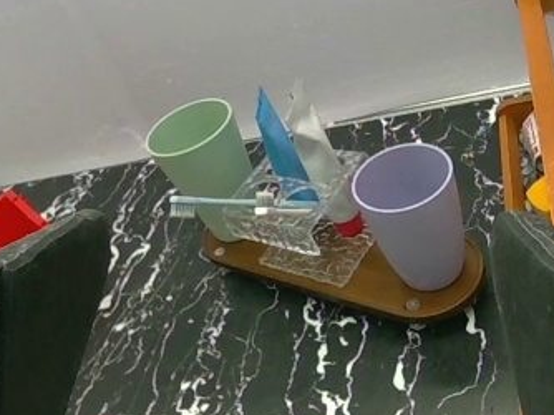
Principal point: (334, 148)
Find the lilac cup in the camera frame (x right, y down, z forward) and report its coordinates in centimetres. 5.7, 3.5, 53.1
